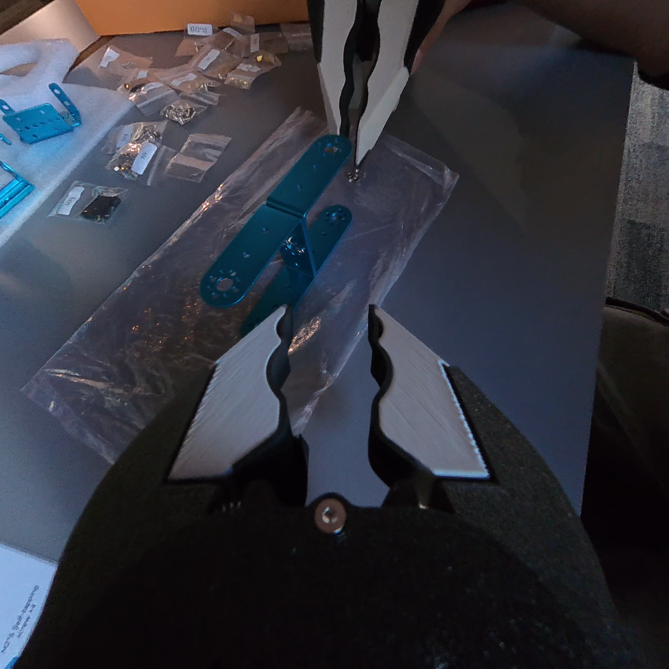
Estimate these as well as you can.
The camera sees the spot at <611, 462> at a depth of 11 in.
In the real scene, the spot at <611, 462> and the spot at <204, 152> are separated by 19 in, point to point.
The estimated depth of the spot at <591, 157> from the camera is 9 in.
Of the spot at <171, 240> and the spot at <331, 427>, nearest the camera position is the spot at <331, 427>.
